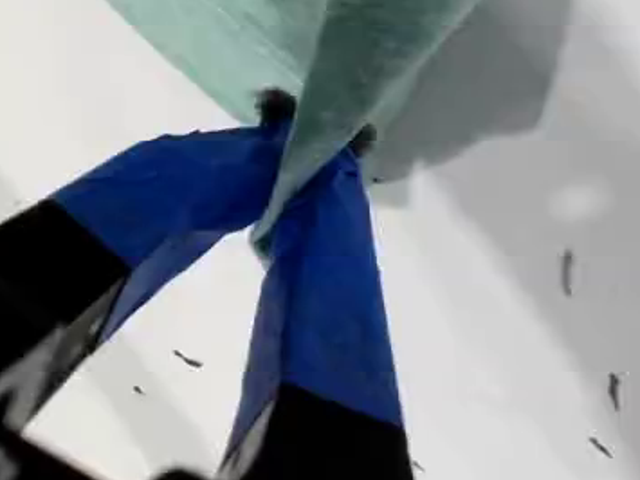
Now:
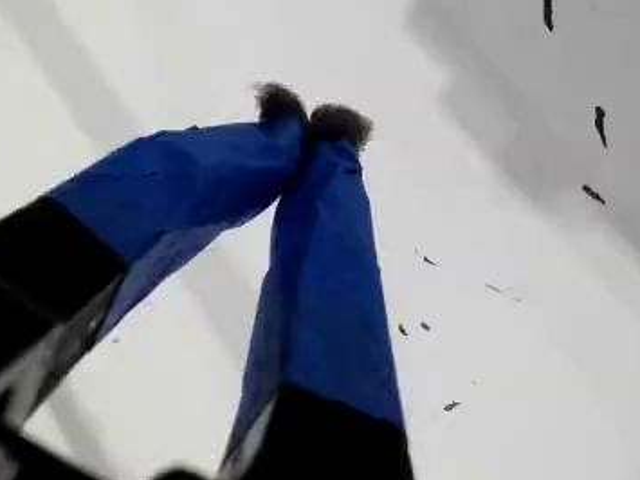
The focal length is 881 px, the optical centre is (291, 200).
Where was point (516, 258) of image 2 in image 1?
[515, 479]
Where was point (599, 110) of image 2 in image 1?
[613, 378]
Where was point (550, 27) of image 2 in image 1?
[567, 293]
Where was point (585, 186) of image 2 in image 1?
[591, 438]
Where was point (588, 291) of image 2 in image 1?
out of view
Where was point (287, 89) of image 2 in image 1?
hidden
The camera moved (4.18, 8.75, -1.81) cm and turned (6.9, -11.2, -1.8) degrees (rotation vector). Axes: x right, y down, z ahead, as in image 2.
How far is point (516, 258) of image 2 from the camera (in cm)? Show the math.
Match in image 1: (515, 479)
Lens distortion: small
With the camera's turn undone = (515, 479) rotated by (-6.9, 11.2, 1.8) degrees = (716, 639)
Shift in y = 639 - 258 = 381 px
Pixels from centre = 639 - 200 = 439 px
Depth = (focal length × move down - pixels from centre × move ahead) / shift = (881 × 8.75 - 439 × (-1.81)) / 381 = (7708.75 - (-794.59)) / 381 = 8503.34 / 381 = 22.3 cm
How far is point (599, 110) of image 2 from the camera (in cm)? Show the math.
Match in image 1: (613, 378)
Lens distortion: small
With the camera's turn undone = (613, 378) rotated by (-6.9, 11.2, 1.8) degrees = (834, 531)
Shift in y = 531 - 110 = 421 px
Pixels from centre = 531 - 200 = 331 px
Depth = (focal length × move down - pixels from centre × move ahead) / shift = (881 × 8.75 - 331 × (-1.81)) / 421 = (7708.75 - (-599.11)) / 421 = 8307.86 / 421 = 19.7 cm
